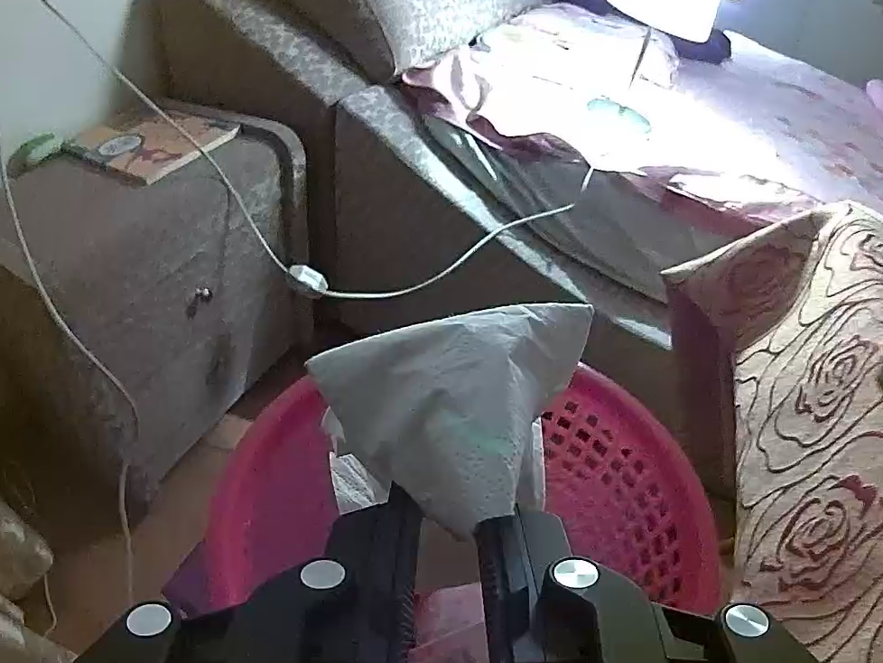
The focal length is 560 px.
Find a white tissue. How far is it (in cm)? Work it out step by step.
Location: (438, 407)
Opposite edges: (445, 319), (490, 516)
Apparent span = √((490 - 445)² + (516 - 319)²) = 202 px
True span ≈ 3.6 cm
Depth = focal length · true span / apparent span = 560 · 3.6 / 202 = 10.0 cm
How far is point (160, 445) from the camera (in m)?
0.73
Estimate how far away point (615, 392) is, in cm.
26.0
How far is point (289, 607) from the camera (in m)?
0.07
